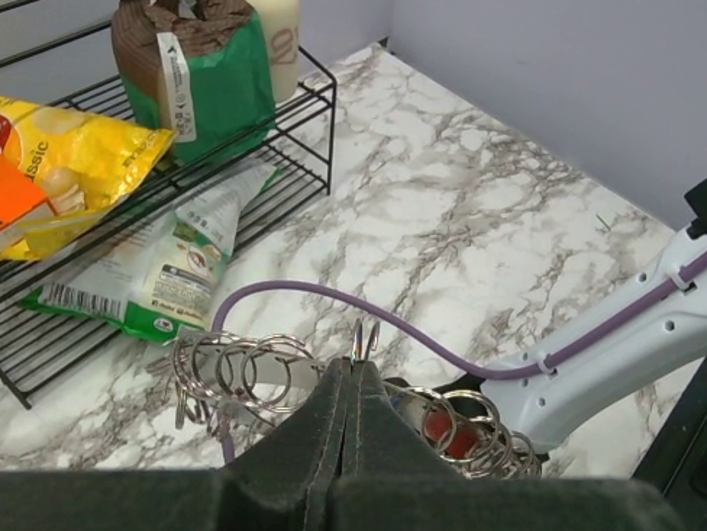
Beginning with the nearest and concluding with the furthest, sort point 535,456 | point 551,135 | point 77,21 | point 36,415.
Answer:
point 535,456 < point 36,415 < point 77,21 < point 551,135

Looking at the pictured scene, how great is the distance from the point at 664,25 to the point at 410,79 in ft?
1.26

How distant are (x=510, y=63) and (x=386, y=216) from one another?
362mm

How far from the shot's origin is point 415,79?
3.162ft

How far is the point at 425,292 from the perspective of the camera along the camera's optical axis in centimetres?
67.8

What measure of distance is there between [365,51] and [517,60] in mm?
263

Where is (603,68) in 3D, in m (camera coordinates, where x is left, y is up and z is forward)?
(-0.356, 0.279, 0.807)

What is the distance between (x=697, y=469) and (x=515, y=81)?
2.051 ft

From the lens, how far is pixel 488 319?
661 millimetres

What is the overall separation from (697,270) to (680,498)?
0.37 meters

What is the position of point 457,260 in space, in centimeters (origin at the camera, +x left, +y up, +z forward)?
(-13.1, 0.6, 71.5)

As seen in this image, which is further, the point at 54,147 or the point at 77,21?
the point at 77,21

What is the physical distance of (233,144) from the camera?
0.57 metres

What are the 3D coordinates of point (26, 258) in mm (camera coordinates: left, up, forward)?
(251, 5, 444)

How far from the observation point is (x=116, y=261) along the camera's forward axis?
0.54 m

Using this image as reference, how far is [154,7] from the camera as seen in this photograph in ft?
1.61

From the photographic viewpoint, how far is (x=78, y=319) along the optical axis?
0.60 m

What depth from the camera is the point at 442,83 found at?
1018mm

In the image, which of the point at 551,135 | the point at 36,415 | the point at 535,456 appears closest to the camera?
the point at 535,456

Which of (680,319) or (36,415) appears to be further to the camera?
(36,415)

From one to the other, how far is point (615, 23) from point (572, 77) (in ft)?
0.31

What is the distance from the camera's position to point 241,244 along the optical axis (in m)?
0.69

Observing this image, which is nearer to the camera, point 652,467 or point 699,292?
point 699,292
